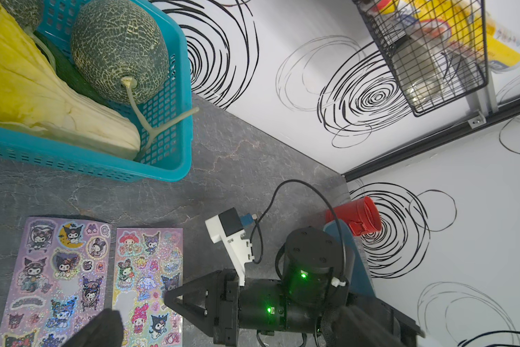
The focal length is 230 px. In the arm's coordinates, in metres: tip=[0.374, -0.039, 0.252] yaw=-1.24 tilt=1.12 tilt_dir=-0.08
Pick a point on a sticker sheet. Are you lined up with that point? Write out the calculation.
Sticker sheet: at (148, 249)
Spot straight below the gripper: (89, 320)
Gap right in the image ≈ 0.054 m
Gap up in the image ≈ 0.084 m
Image right, in the arm's axes = (cos(yaw), sin(yaw)) = (cos(-1.24), sin(-1.24)) = (0.325, -0.946)
Image up, in the arm's axes = (-sin(yaw), cos(yaw)) = (0.946, 0.325)
Move = gap right · image right + gap up · image up = 0.054 · (0.325, -0.946) + 0.084 · (0.946, 0.325) = (0.097, -0.024) m
Goal = tip + move = (0.374, -0.039) + (0.097, -0.024) = (0.471, -0.063) m
Length of the move = √(0.097² + (-0.024)²) = 0.100 m
Lined up (within 0.02 m)? 0.100 ≥ 0.02, so no
